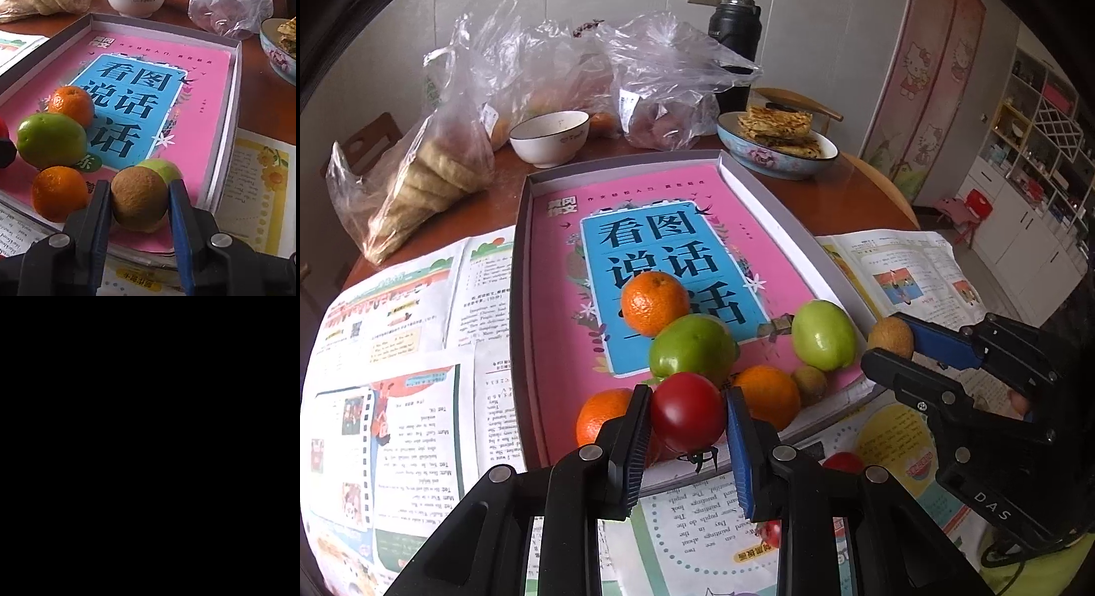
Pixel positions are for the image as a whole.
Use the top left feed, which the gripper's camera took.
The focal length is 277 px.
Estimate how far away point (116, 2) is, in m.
0.451
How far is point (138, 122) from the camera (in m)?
0.254
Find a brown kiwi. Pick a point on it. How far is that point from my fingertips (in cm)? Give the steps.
Where the fingertips would meet: pixel (144, 192), depth ≈ 12.9 cm
Brown kiwi: pixel (138, 196), depth ≈ 10.8 cm
Forward = object depth - fingertip depth = 10.8 - 12.9 = -2.1 cm
Right of the fingertips ≈ -0.2 cm
Down from the fingertips ≈ -0.4 cm
Straight-line distance = √(forward² + right² + down²) = √((-2.1)² + (-0.2)² + (-0.4)²) = 2.1 cm
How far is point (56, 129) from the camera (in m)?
0.189
